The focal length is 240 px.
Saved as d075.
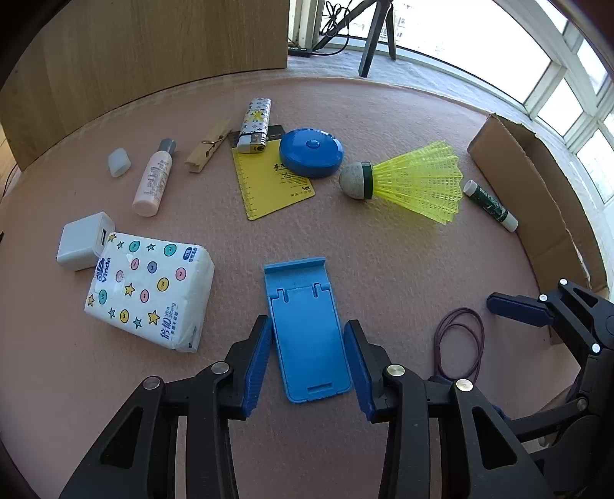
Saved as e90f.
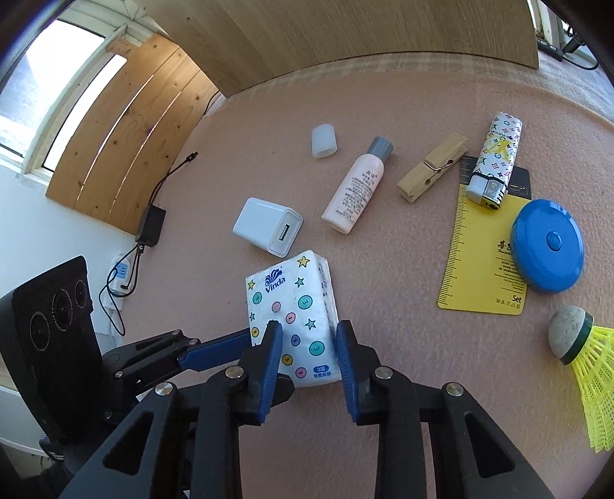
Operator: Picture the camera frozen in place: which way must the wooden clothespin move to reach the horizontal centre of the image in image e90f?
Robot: Left.
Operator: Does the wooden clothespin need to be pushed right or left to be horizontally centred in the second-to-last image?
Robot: Right.
